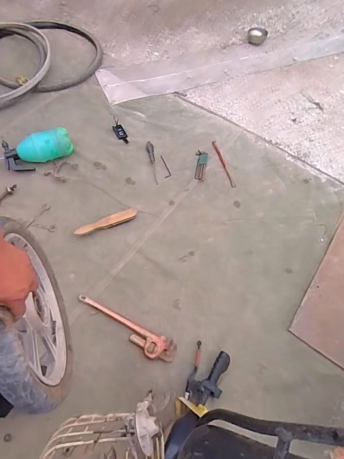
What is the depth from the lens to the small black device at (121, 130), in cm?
144.4
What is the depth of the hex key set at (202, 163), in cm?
137.2
